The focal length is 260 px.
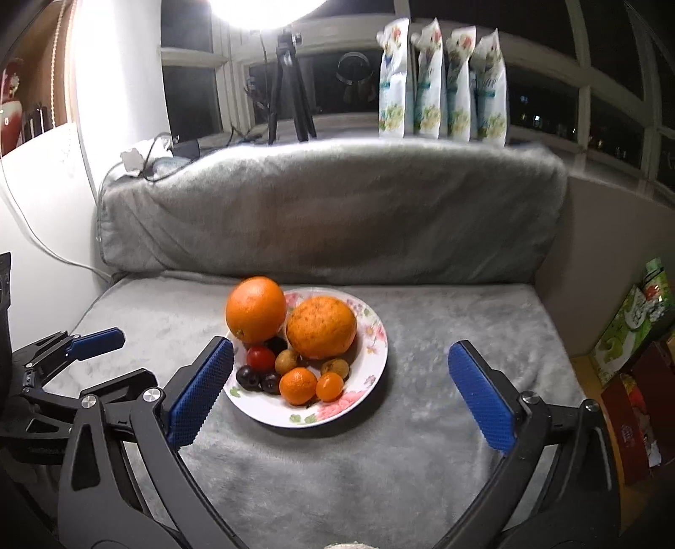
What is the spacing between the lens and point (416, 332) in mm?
292

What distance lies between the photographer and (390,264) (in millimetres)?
348

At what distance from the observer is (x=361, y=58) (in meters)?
0.789

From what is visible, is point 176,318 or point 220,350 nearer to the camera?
point 220,350

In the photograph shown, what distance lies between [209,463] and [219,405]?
2.71 inches

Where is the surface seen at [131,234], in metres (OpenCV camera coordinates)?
(-0.420, -0.065, 0.398)

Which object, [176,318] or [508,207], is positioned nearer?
[508,207]

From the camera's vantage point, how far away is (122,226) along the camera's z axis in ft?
1.275

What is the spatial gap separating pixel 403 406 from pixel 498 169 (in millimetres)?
283

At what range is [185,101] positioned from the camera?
2.243 ft

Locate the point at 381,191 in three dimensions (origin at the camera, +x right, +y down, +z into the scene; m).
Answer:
(0.049, -0.088, 0.293)

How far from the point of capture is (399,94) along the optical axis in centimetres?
36.3

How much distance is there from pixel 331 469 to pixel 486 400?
16.5cm

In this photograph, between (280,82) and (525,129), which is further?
(525,129)

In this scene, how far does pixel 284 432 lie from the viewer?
0.662 ft

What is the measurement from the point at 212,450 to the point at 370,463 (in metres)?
0.148

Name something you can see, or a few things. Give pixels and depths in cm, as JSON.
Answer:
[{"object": "grey cushion", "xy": [333, 207], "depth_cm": 30.8}, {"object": "white floral plate", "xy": [371, 359], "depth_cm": 24.4}, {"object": "small mandarin", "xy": [298, 385], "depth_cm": 21.3}, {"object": "tripod", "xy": [294, 83], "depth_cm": 32.8}, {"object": "cherry tomato", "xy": [260, 358], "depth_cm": 24.6}, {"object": "kumquat", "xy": [329, 387], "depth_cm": 21.2}]

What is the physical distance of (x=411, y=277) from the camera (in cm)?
35.3
